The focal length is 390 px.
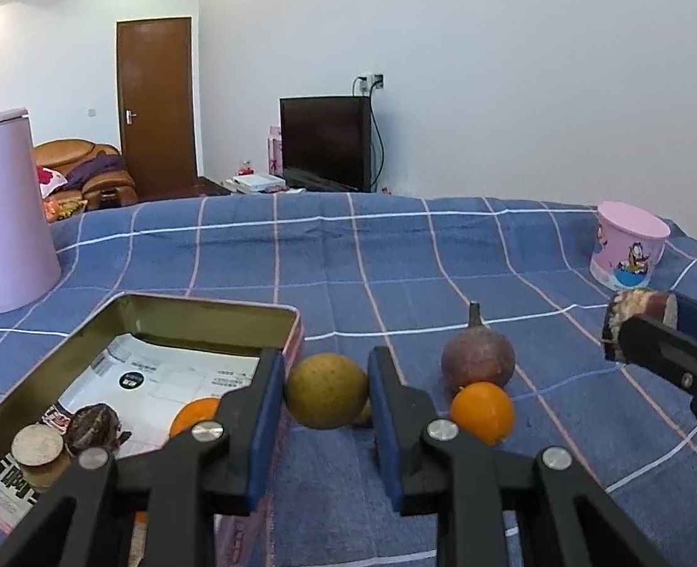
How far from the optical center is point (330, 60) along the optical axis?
1.816 metres

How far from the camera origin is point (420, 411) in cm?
9.0

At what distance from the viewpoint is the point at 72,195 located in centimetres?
241.3

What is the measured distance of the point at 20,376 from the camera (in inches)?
8.35

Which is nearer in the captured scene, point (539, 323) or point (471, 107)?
point (539, 323)

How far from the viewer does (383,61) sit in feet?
5.001

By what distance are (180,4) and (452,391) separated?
4722 mm

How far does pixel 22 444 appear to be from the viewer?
13.0 cm

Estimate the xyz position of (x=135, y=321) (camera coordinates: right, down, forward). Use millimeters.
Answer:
(-168, 32, 270)

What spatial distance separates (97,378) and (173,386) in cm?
6.0

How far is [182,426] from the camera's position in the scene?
164mm

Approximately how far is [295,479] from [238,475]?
0.129 meters

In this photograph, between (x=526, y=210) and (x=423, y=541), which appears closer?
(x=423, y=541)

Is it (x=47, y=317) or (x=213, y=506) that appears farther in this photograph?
(x=47, y=317)

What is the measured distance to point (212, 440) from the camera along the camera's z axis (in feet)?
0.244

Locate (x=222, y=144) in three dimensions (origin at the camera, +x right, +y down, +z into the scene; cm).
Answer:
(-121.9, -134.5, 340.1)

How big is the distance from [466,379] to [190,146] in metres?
4.455

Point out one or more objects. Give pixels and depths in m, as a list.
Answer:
- cartoon mug [627, 244]: 0.345 m
- shallow rectangular pink metal tin [137, 316]: 0.269 m
- blue checked tablecloth [399, 260]: 0.415 m
